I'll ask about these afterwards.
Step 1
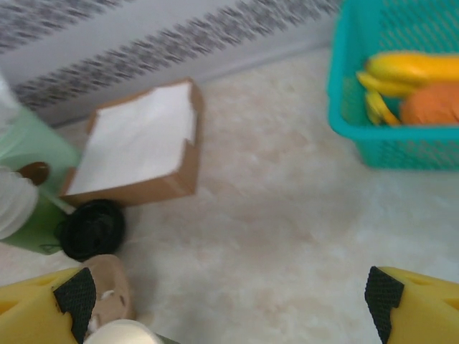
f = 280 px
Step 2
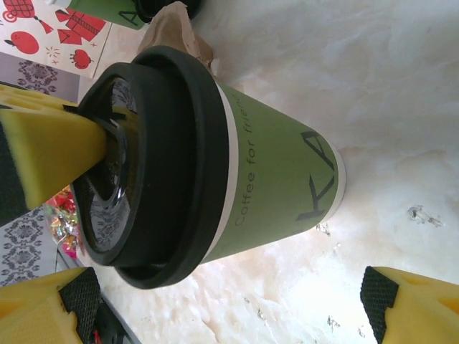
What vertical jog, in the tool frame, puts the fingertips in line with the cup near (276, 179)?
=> 27 mm up
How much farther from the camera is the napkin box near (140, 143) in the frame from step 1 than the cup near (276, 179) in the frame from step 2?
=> 347 mm
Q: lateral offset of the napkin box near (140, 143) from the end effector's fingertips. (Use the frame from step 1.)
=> 141 mm to the left
